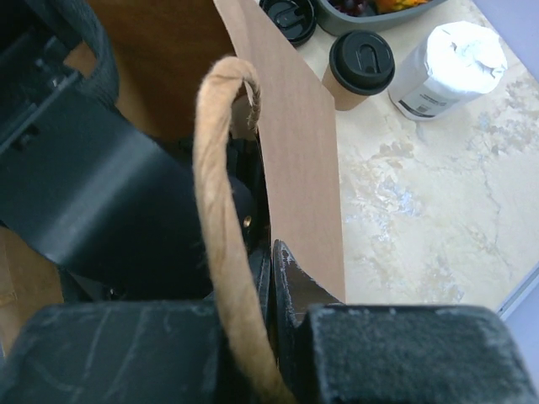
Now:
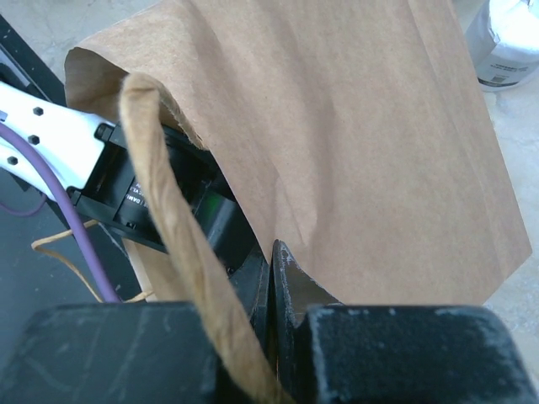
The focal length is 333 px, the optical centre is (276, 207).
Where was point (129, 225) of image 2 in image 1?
moved
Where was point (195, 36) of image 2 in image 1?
out of view
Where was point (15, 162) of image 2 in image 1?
moved
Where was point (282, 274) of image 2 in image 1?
on the gripper
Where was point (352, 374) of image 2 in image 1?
on the gripper
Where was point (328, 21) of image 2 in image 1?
out of view
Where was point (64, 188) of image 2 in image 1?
moved
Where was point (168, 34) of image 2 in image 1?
out of view
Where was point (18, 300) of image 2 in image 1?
out of view
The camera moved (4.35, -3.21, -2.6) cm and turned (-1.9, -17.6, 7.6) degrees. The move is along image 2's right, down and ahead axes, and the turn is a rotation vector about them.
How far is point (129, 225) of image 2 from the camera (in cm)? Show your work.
Same point in image 1: it moved, so can't triangulate
Depth ≈ 21.7 cm
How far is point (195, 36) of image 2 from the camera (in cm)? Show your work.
Same point in image 1: out of view, so can't triangulate
Depth ≈ 14.9 cm
